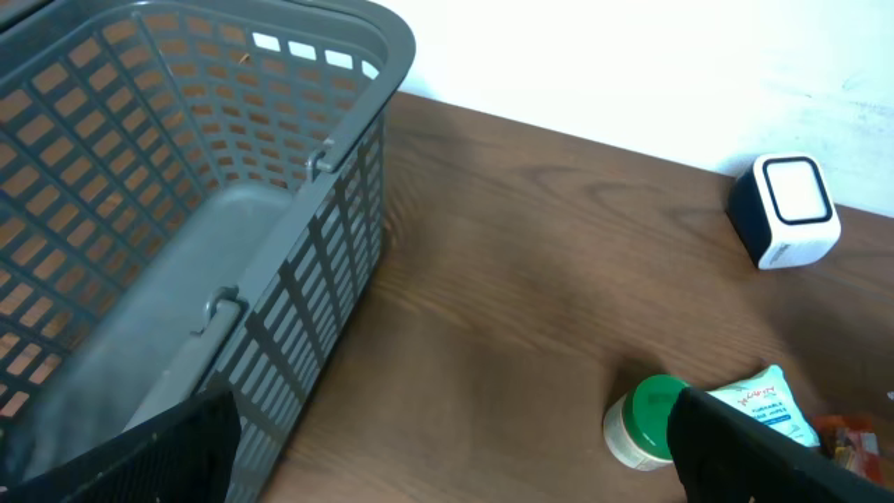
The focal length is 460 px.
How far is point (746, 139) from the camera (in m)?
0.593
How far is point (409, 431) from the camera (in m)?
0.442
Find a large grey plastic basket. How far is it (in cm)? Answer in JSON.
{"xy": [190, 106], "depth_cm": 45.4}
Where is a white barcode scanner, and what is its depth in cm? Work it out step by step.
Position in the image: (780, 210)
Edge pixels: (763, 157), (800, 264)
Span in pixels = √((800 - 763)² + (264 - 157)²) = 113 px
Real span ≈ 13.7 cm
Distance from the camera = focal length · real span / span in pixels = 460 · 13.7 / 113 = 55.8 cm
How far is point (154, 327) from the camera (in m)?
0.464
